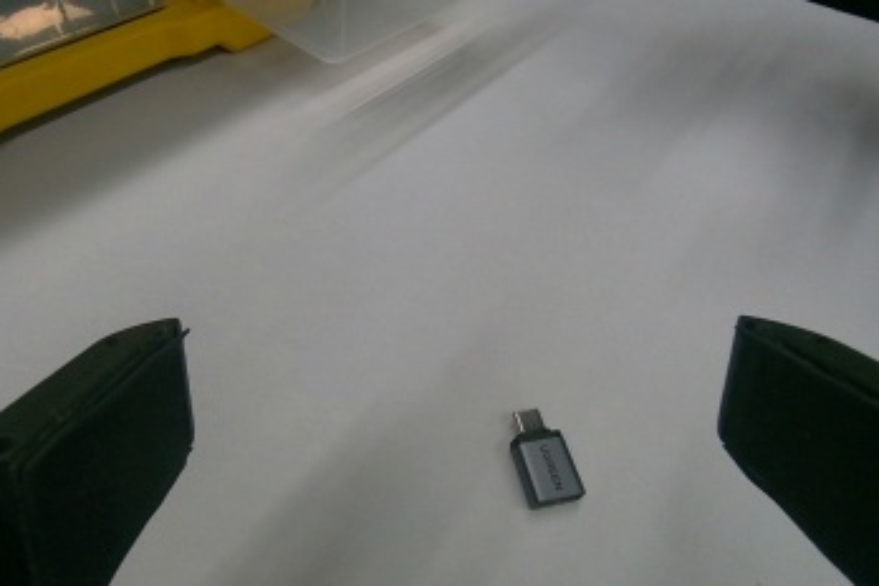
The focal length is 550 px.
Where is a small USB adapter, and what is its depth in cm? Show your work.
Location: (546, 471)
Endpoints: (527, 409), (557, 500)
Apparent size = sqrt((557 - 527)^2 + (500 - 409)^2) = 96 px
Real size ≈ 2.6 cm
Depth = focal length * real size / apparent size = 550 * 2.6 / 96 = 14.9 cm
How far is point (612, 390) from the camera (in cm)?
16.8
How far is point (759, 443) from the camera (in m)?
0.083
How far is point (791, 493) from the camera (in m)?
0.078
